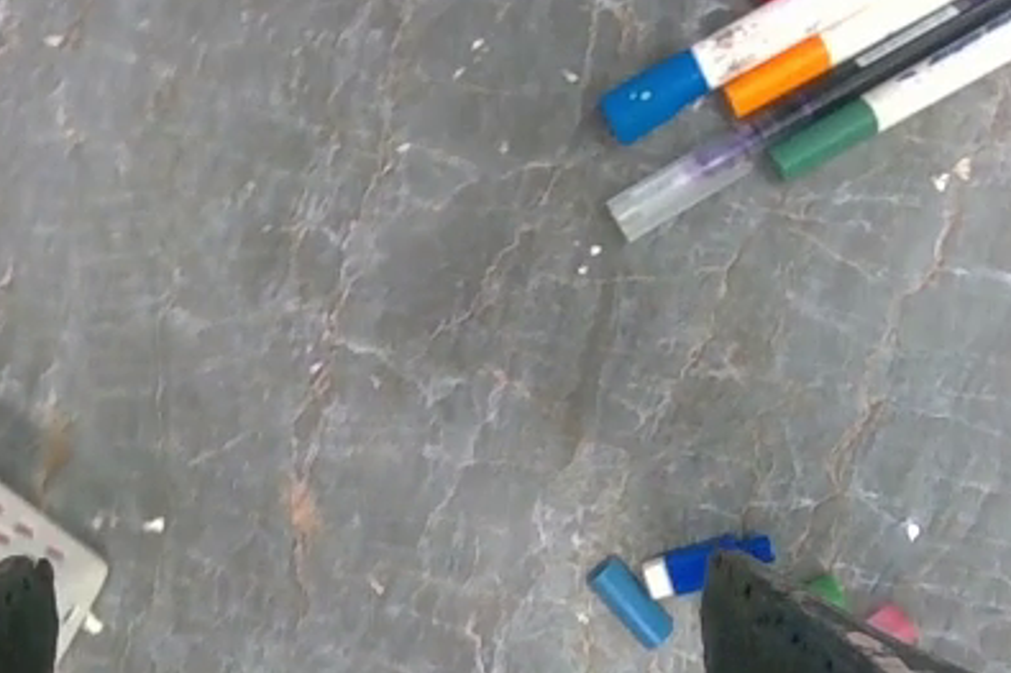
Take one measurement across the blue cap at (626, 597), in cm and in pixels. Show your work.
Real size ≈ 3.2 cm
Edge pixels: (598, 565), (664, 640)
Size in pixels = √((664 − 598)² + (640 − 565)²) = 100 px
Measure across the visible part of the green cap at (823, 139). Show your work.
Real size ≈ 3.0 cm
Edge pixels: (776, 166), (870, 114)
Size in pixels = √((870 − 776)² + (166 − 114)²) = 107 px
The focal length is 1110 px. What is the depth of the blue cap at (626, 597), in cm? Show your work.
Distance from the camera = focal length × real size ÷ size in pixels = 1110 × 3.2 ÷ 100 = 35.5 cm
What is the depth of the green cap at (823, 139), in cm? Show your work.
Distance from the camera = focal length × real size ÷ size in pixels = 1110 × 3.0 ÷ 107 = 31.1 cm
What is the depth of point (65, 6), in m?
0.393
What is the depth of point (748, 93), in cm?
33.1
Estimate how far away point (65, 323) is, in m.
0.407
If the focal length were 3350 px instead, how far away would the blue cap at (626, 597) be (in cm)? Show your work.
Distance from the camera = focal length × real size ÷ size in pixels = 3350 × 3.2 ÷ 100 = 107.2 cm
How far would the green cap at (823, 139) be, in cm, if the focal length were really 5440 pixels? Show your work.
Distance from the camera = focal length × real size ÷ size in pixels = 5440 × 3.0 ÷ 107 = 152.5 cm
